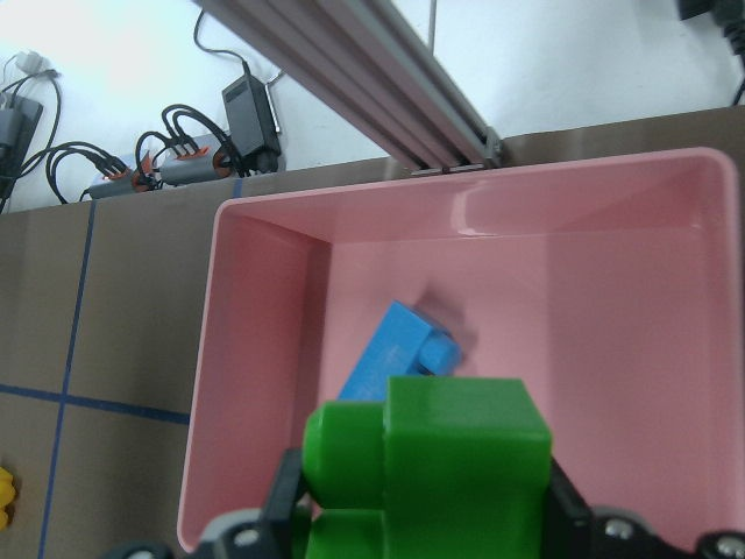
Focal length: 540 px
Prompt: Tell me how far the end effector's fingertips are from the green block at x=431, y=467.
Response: That's about 1.9 inches.

